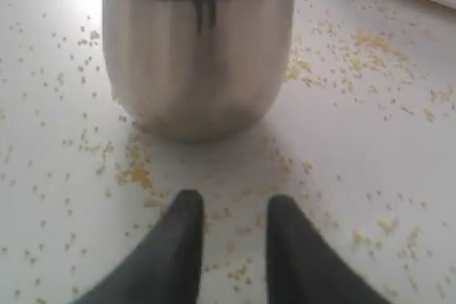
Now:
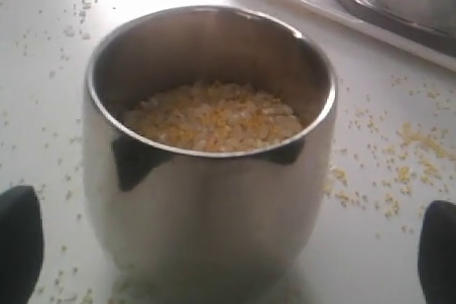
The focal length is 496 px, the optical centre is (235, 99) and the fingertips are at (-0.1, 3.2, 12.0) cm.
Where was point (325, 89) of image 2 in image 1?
out of view
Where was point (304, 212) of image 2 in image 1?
[275, 55]
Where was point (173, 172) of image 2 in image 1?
[176, 4]
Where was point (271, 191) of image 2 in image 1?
[251, 27]
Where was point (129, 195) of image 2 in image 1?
[144, 30]
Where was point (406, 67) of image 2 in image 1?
out of view
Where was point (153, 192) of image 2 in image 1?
[163, 25]
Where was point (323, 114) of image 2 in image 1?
out of view
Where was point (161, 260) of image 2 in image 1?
[169, 91]
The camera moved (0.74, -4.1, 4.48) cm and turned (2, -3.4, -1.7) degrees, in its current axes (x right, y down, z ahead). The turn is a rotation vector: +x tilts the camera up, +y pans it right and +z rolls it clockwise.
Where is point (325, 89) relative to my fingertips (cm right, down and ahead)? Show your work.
In image 1: out of view, so can't triangulate
Depth ≈ 14.5 cm
Right of the camera = (x − centre x) × depth / focal length = (325 − 235) × 14.5 / 496 = 2.6 cm
Down from the camera = (y − centre y) × depth / focal length = (89 − 99) × 14.5 / 496 = -0.3 cm
From the fingertips = (right, down, depth) − fingertips = (2.6, -0.3, 14.5) − (-0.1, 3.2, 12.0) = (2.7, -3.5, 2.5) cm
Between the fingers? no
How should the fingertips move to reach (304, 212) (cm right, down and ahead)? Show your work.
In image 1: (275, 55)
Lens distortion: small
Without the rotation = (275, 55) rotated by (-2, 3.4, 1.7) degrees = (306, 74)
Parallax in y = 74 − 212 = -138 px
Pixels from centre = 74 − 99 = -25 px
Depth = (focal length × move down − pixels from centre × move ahead) / parallax = (496 × (-4.1) − (-25) × 4.48) / (-138) = (-2033.6 − (-112)) / (-138) = -1921.6 / (-138) = 13.9 cm
Right of the camera = (x − centre x) × depth / focal length = (304 − 235) × 13.9 / 496 = 1.9 cm
Down from the camera = (y − centre y) × depth / focal length = (212 − 99) × 13.9 / 496 = 3.2 cm
From the fingertips = (right, down, depth) − fingertips = (1.9, 3.2, 13.9) − (-0.1, 3.2, 12.0) = (2.0, 0.0, 1.9) cm
Between the fingers? no
